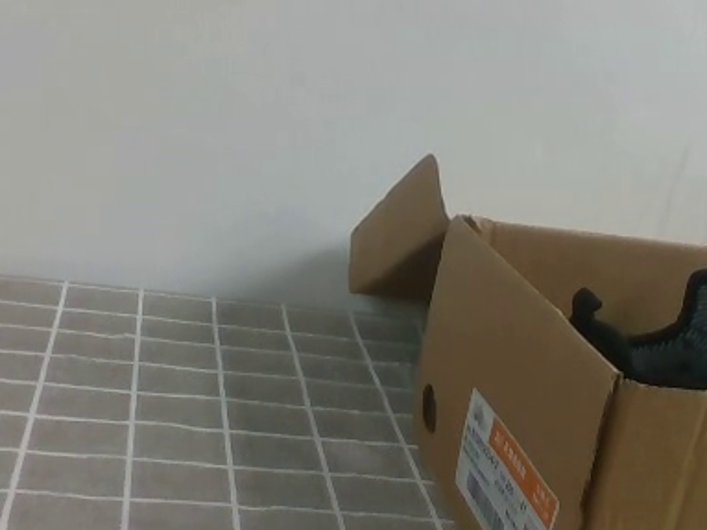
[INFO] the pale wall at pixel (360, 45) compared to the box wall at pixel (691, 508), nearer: The box wall
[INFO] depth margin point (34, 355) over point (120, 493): 135 mm
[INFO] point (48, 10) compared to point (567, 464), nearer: Point (567, 464)
